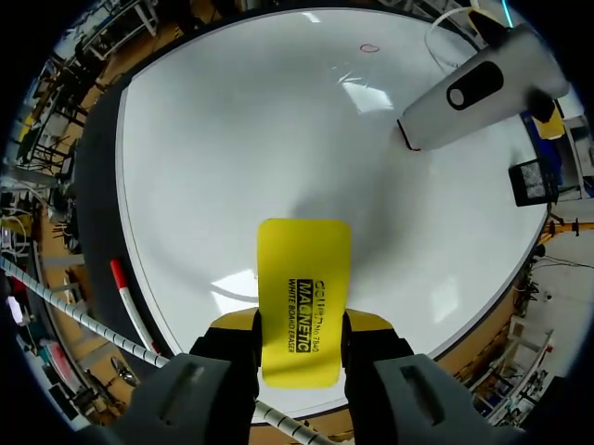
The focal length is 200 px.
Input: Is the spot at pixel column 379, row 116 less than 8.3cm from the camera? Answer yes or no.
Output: No.
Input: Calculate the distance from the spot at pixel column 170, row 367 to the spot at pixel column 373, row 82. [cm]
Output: 29.3cm.
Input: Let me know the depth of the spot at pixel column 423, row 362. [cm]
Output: 4.8cm.
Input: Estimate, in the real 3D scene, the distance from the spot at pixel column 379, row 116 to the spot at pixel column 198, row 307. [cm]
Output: 27.6cm.
